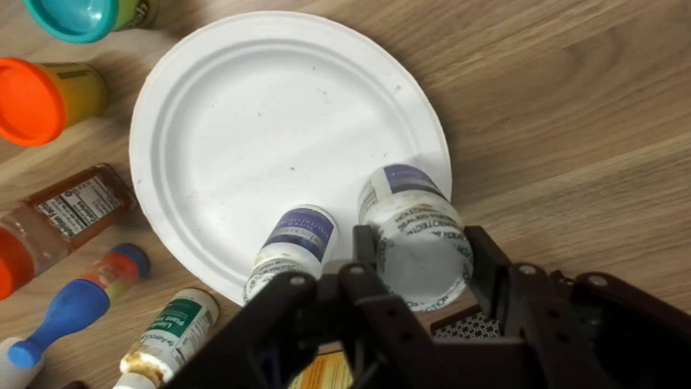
Camera-to-point x=271, y=158 range? Answer in a sentence. Relative to the camera, point x=271, y=158 sits at a depth of 28.2 cm.
I want the one farther from the camera, point x=601, y=86 or point x=374, y=194. Answer in a sentence. Between point x=601, y=86 and point x=374, y=194, the object deeper in the scene is point x=601, y=86.
Measure how far the white bottle @ x=402, y=202 and point x=271, y=158 are from each other. Answer in a sentence. A straight line from the white bottle @ x=402, y=202 to point x=271, y=158 would be 13.6 cm long.
Depth of the white bottle @ x=402, y=202 from the viewer? Answer in a sentence. From where the picture was taken, the white bottle @ x=402, y=202 is about 17.5 cm away.
Let me check the distance from point x=440, y=283 to point x=322, y=180. Answer in a sentence. Point x=440, y=283 and point x=322, y=180 are 14.3 cm apart.
How far does point x=322, y=180 lie from the point of view of this shot? Answer in a sentence. The distance between the lens and point x=322, y=180 is 28.3 cm.
Quick sanity check: point x=25, y=246 more than 36 cm out from the camera? True or false? false
What distance is point x=440, y=283 from the camera at? Answer in a sentence. Relative to the camera, point x=440, y=283 sits at a depth of 16.0 cm.
